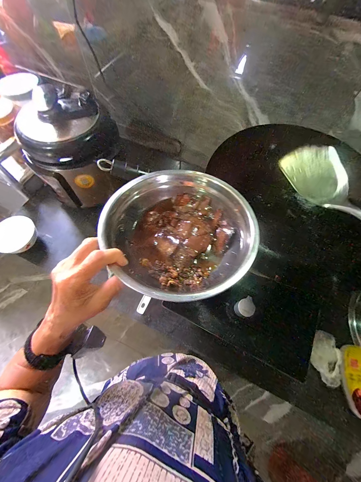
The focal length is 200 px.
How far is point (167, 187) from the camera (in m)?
0.247
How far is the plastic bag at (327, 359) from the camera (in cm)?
50.0
